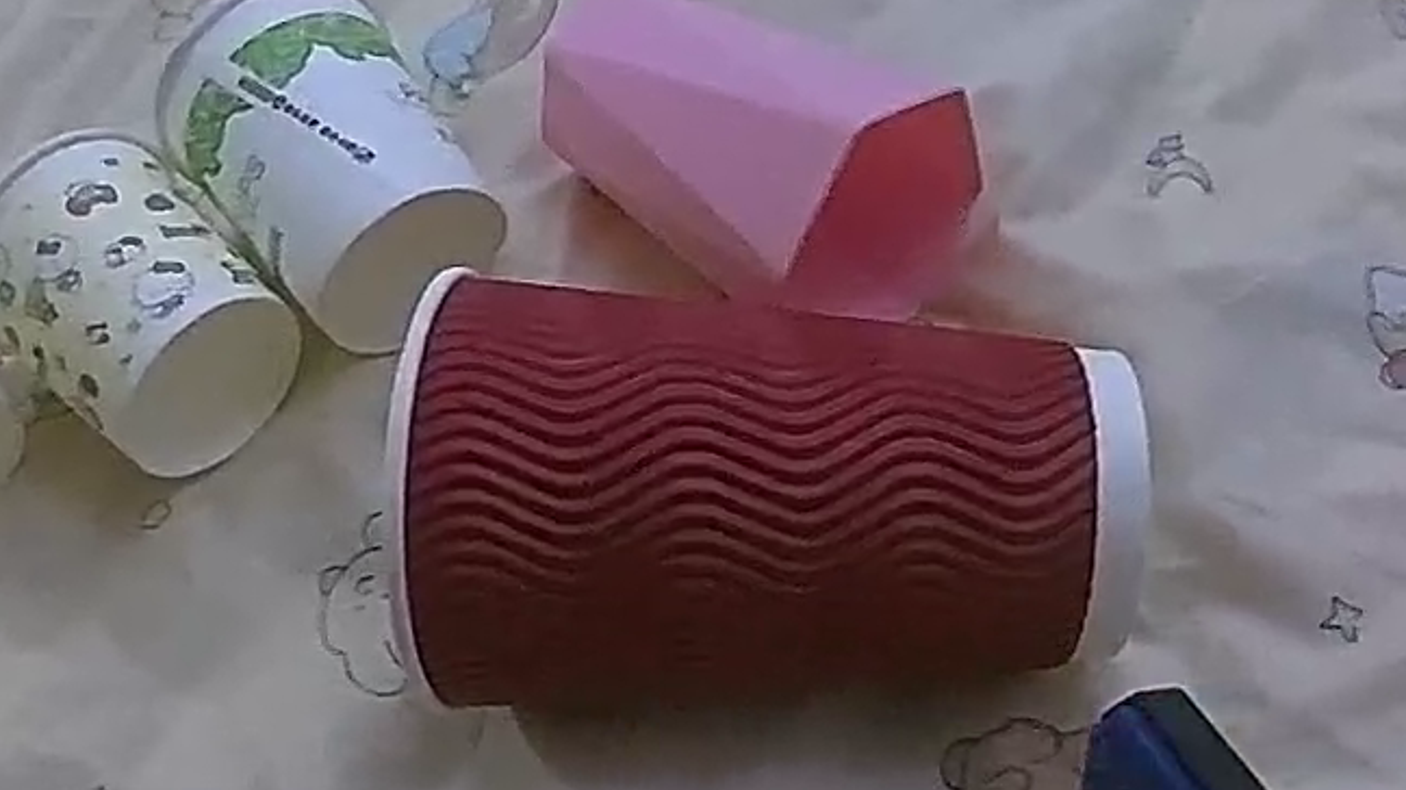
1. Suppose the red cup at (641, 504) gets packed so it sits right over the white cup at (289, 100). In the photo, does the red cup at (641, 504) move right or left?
left
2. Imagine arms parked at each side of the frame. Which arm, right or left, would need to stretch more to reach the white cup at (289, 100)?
right
